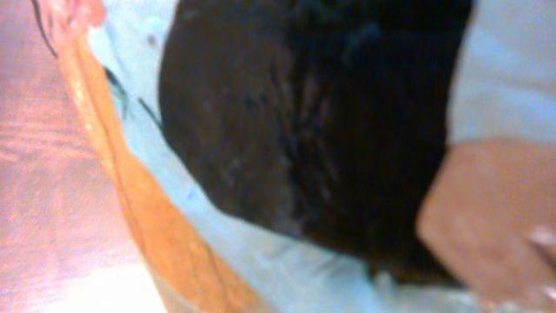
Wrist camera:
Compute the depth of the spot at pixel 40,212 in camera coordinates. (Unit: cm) 30.3
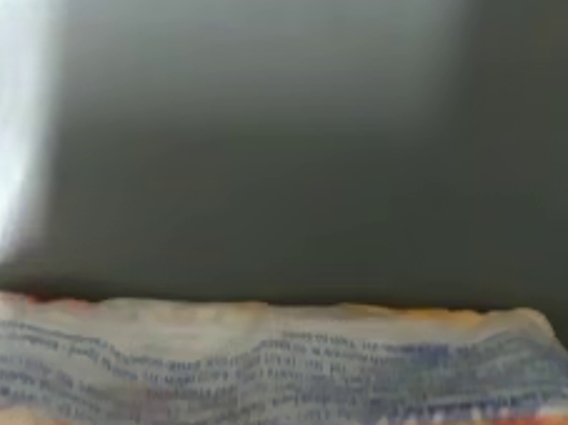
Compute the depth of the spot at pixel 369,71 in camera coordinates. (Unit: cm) 9.2
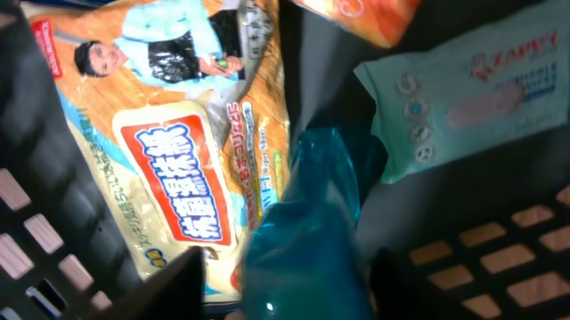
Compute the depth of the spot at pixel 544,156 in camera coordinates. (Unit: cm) 18.7
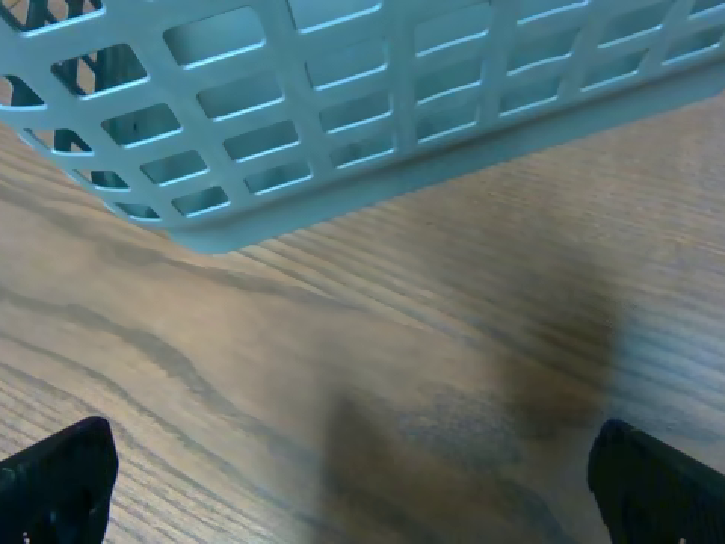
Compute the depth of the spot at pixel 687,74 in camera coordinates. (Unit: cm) 22.2
